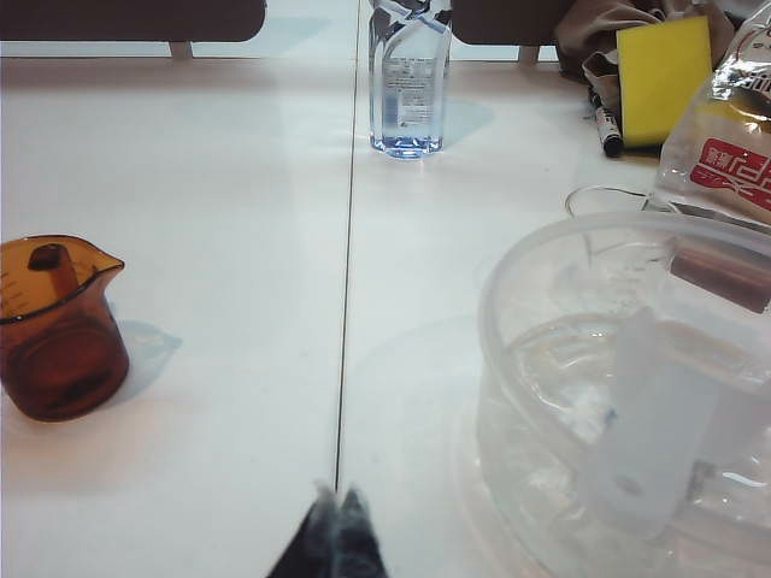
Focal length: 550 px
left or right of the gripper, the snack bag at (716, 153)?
Right.
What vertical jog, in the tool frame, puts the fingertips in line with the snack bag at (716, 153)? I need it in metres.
Down by 0.026 meters.
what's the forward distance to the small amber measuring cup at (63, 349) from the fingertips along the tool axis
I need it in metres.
0.112 meters.
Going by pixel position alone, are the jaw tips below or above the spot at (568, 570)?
Above.
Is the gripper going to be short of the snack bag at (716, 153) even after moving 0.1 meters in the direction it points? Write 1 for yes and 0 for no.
1
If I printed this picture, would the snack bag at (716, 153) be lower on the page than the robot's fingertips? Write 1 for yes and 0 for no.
0.
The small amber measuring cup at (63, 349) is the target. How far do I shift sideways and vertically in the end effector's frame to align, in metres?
Left by 0.126 meters, down by 0.056 meters.
